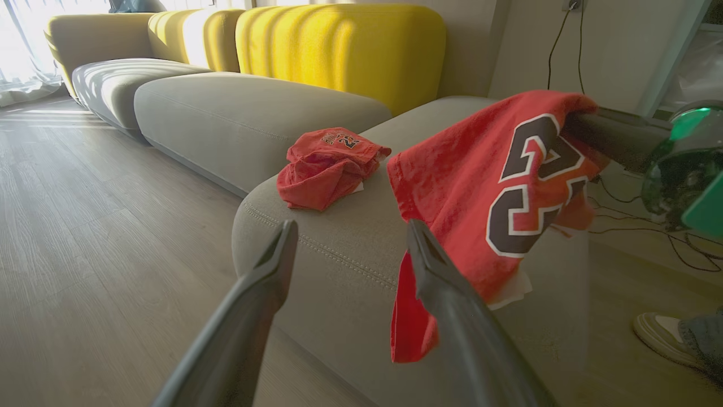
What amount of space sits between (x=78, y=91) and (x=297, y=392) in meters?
2.548

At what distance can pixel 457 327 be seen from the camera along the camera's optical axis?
68 mm

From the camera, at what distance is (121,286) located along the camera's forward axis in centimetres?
72.1

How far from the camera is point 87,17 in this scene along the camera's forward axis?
6.108 feet

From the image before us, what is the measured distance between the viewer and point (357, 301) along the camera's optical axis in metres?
0.366

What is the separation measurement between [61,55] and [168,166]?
1606 millimetres

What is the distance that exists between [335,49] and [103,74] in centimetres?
139.4

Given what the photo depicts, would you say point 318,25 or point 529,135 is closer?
point 529,135

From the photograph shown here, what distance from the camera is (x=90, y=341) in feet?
1.933

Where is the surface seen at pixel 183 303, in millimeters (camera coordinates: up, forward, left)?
(-275, 685, 442)

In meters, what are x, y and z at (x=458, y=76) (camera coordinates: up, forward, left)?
(0.544, 1.246, -0.455)

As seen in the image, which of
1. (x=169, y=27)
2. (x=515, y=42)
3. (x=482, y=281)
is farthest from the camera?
(x=169, y=27)

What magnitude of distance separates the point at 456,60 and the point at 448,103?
342 mm

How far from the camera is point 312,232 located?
16.25 inches

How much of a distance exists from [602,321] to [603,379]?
0.174m

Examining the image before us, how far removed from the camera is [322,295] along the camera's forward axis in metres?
0.397

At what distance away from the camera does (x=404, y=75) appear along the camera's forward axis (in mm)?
1070

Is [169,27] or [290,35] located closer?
[290,35]

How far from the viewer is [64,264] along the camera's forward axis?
776 millimetres

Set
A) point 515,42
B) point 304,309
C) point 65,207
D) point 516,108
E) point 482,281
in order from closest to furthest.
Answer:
point 482,281
point 516,108
point 304,309
point 65,207
point 515,42

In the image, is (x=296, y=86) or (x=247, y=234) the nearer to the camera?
(x=247, y=234)

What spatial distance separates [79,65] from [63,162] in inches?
45.32

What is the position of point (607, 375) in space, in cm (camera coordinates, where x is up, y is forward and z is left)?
(-39.8, 57.3, -55.0)
